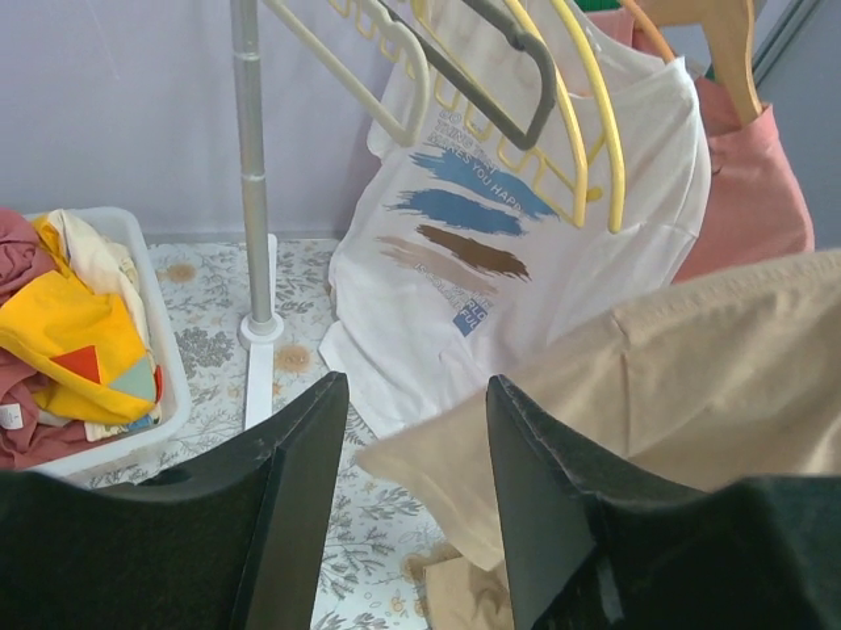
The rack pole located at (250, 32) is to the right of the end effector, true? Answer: no
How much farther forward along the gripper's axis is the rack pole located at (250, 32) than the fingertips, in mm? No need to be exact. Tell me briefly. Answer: 354 millimetres more.
